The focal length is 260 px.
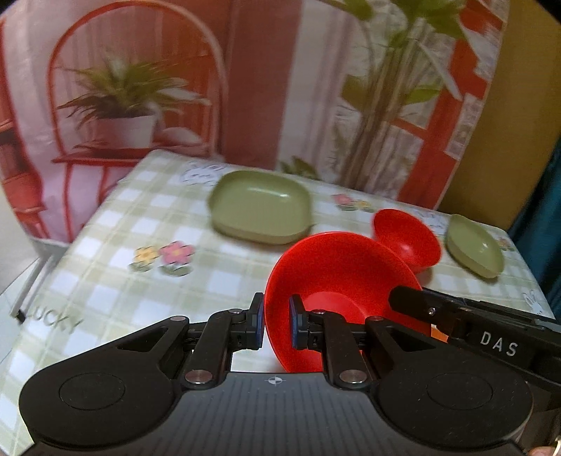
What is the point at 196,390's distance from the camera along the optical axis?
5.4 centimetres

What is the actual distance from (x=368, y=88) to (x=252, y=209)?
0.30 m

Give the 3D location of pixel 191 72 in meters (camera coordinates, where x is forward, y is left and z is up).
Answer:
(0.385, 0.148, 0.290)

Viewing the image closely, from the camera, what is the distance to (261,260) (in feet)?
1.08

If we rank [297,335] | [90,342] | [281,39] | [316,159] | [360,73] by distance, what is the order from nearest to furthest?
[297,335] < [90,342] < [281,39] < [360,73] < [316,159]

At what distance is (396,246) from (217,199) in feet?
0.92

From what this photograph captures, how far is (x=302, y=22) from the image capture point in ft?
1.03

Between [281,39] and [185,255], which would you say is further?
[281,39]

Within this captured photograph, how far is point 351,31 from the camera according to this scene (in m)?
0.32

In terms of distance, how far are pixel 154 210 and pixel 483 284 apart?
1.870ft

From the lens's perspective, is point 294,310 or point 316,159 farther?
point 316,159

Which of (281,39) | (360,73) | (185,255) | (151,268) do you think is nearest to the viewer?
(151,268)

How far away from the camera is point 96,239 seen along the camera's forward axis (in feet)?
0.99

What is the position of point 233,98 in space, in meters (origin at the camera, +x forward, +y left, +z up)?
(0.431, 0.076, 0.252)

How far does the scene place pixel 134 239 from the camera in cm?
31.6

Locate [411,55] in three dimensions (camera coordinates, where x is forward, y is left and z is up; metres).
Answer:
(0.330, -0.237, 0.313)

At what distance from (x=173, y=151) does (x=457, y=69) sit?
24.22 inches

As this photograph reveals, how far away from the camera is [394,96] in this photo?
395mm

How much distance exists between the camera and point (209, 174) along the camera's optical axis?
0.46 m

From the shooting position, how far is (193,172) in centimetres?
45.5

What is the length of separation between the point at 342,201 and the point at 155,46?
447 millimetres

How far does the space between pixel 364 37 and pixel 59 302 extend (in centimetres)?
58.1

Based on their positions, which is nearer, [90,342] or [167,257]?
[90,342]
